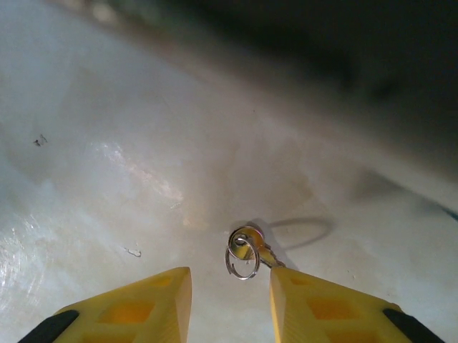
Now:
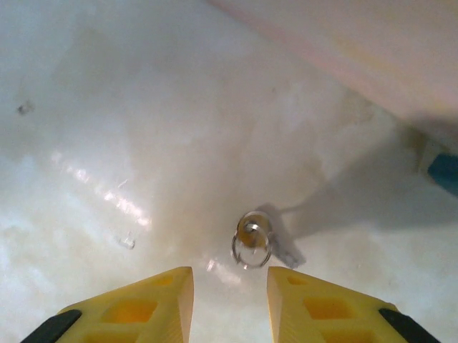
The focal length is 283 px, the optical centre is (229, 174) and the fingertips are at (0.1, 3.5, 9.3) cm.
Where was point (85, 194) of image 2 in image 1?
[96, 211]
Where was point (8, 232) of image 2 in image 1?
[39, 242]
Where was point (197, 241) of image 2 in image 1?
[195, 251]
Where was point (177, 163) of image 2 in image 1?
[171, 183]
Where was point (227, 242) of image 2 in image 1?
[221, 253]
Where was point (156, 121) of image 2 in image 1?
[148, 146]
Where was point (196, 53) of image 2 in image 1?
[178, 84]
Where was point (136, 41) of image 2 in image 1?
[123, 76]
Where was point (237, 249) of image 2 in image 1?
[231, 259]
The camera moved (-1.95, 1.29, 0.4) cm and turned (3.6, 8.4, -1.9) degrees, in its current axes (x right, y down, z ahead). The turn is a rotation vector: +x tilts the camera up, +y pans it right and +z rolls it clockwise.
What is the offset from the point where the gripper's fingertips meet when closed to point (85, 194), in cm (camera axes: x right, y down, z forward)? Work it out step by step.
In image 1: (96, 211)
Lens distortion: small
Corrected for the turn = (96, 211) rotated by (-3.6, -8.4, 1.9) degrees = (38, 228)
Parallax in x = 38 − 85 = -47 px
Pixels from centre = 38 − 229 = -191 px
Depth = (focal length × move right − pixels from centre × move ahead) ÷ parallax = (283 × (-1.95) − (-191) × 0.4) ÷ (-47) = (-551.85 − (-76.4)) ÷ (-47) = -475.45 ÷ (-47) = 10.1 cm
Right of the camera = (x − centre x) × depth ÷ focal length = (85 − 229) × 10.1 ÷ 283 = -5.1 cm
Down from the camera = (y − centre y) × depth ÷ focal length = (194 − 174) × 10.1 ÷ 283 = 0.7 cm
From the fingertips = (right, down, depth) − fingertips = (-5.1, 0.7, 10.1) − (0.1, 3.5, 9.3) = (-5.2, -2.8, 0.8) cm
Is that point where the fingertips would close? no
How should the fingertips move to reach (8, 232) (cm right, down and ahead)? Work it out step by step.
In image 1: (39, 242)
Lens distortion: small
Corrected for the turn = (39, 242) rotated by (-3.6, -8.4, 1.9) degrees = (-36, 263)
Parallax in x = -36 − 8 = -44 px
Pixels from centre = -36 − 229 = -265 px
Depth = (focal length × move right − pixels from centre × move ahead) ÷ parallax = (283 × (-1.95) − (-265) × 0.4) ÷ (-44) = (-551.85 − (-106)) ÷ (-44) = -445.85 ÷ (-44) = 10.1 cm
Right of the camera = (x − centre x) × depth ÷ focal length = (8 − 229) × 10.1 ÷ 283 = -7.9 cm
Down from the camera = (y − centre y) × depth ÷ focal length = (232 − 174) × 10.1 ÷ 283 = 2.1 cm
From the fingertips = (right, down, depth) − fingertips = (-7.9, 2.1, 10.1) − (0.1, 3.5, 9.3) = (-8.0, -1.4, 0.8) cm
Is that point where the fingertips would close? no
